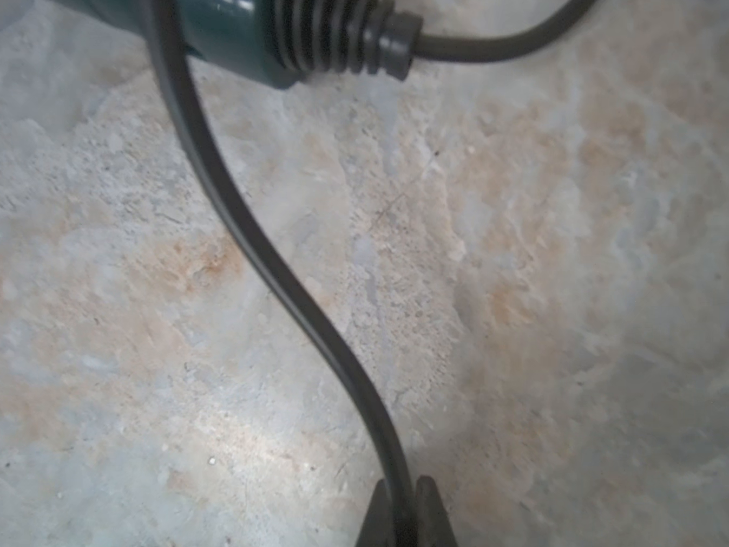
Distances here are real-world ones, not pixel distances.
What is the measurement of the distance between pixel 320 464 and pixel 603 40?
12.8 centimetres

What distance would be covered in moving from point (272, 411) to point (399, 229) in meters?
0.060

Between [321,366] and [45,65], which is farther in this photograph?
[45,65]

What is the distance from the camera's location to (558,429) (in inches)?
3.48

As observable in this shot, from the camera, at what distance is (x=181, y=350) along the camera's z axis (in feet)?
0.371

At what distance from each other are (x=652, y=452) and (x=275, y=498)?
10.2cm

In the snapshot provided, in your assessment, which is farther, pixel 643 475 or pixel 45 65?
pixel 45 65

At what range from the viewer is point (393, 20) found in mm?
83

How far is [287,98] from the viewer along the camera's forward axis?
10.7cm

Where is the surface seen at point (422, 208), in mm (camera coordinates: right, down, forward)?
(16, -16, 97)

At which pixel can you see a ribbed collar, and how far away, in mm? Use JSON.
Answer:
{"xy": [343, 15], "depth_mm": 81}

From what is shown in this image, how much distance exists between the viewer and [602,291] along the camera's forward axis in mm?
86

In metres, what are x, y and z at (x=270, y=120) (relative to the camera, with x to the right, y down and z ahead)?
(-0.026, -0.040, 0.107)

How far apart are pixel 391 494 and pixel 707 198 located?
100 millimetres

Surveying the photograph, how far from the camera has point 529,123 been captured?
0.091 metres

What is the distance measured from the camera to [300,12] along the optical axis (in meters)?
0.079

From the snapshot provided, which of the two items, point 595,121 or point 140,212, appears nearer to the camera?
point 595,121

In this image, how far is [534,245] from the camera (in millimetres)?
90
